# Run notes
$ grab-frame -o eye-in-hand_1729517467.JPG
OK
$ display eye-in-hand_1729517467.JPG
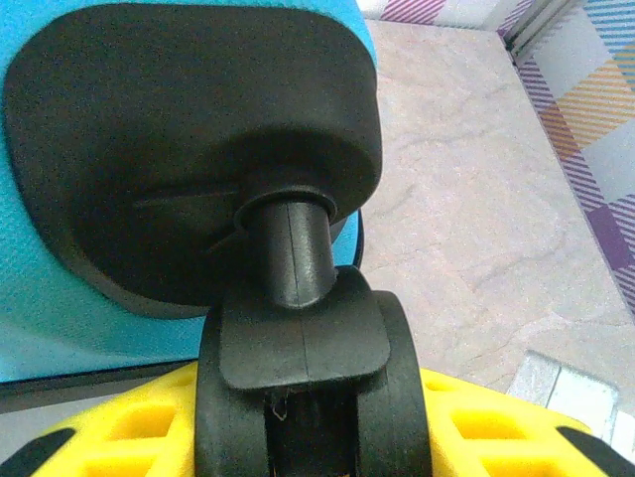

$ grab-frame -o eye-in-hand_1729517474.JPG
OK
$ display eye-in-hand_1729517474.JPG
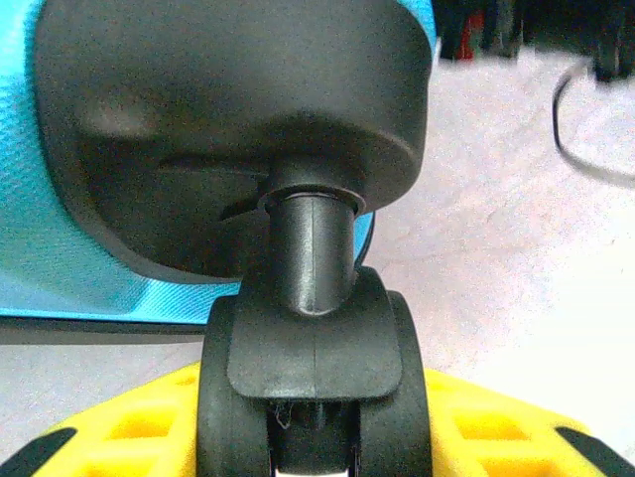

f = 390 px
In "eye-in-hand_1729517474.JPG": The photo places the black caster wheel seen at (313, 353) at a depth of 6 cm.
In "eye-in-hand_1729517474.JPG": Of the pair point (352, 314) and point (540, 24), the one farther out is point (540, 24).
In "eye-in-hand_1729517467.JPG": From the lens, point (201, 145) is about 6 cm away.
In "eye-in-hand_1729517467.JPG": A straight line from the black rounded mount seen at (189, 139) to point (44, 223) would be 3 cm long.
